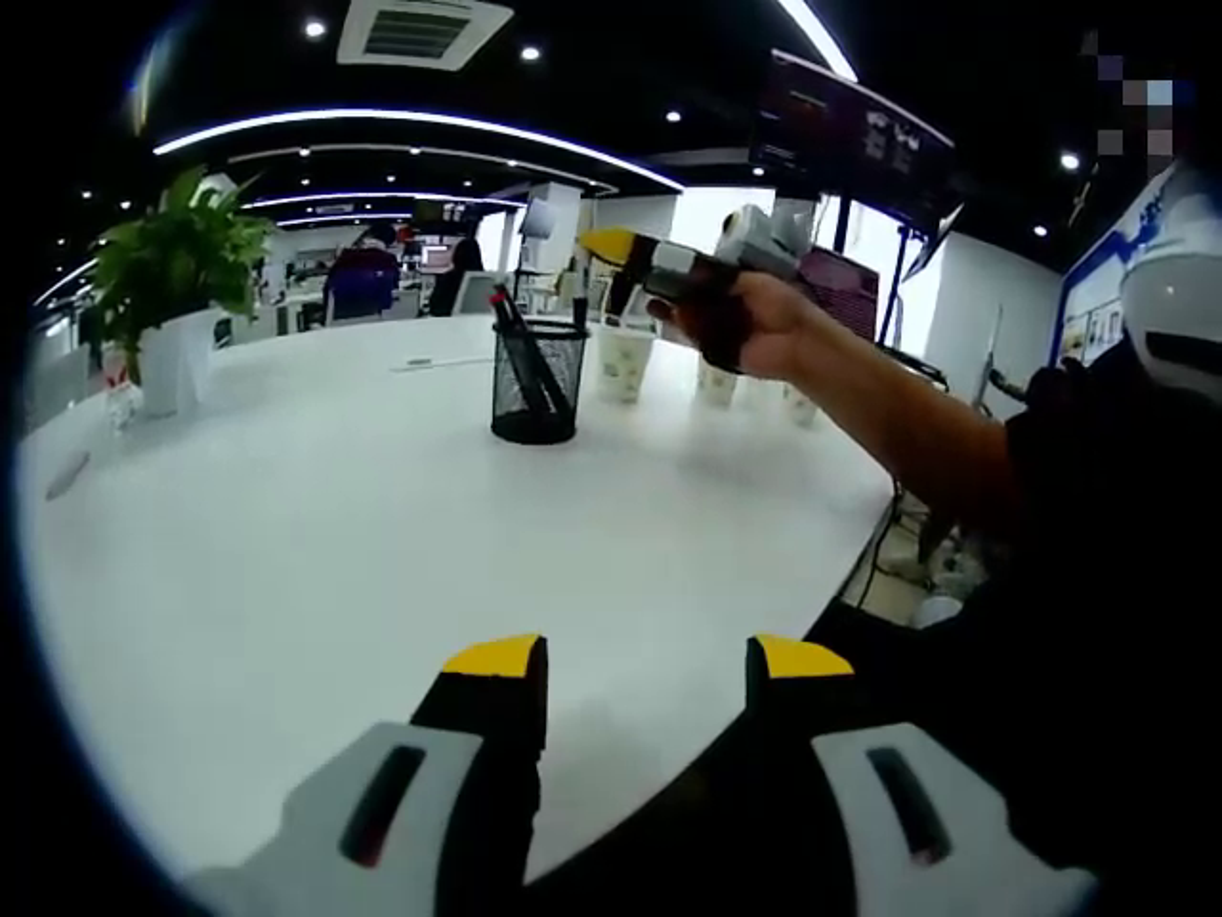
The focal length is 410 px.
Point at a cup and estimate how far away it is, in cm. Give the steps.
Position in the image: (625, 348)
Edges: (600, 362), (645, 368)
Size in the image = sqrt((645 - 600)**2 + (368 - 362)**2) = 45 px
True size ~ 5.5 cm
Depth = focal length * true size / size in the image = 410 * 5.5 / 45 = 50.1 cm
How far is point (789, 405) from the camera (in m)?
0.543
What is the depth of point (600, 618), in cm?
18.4
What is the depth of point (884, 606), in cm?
135.2
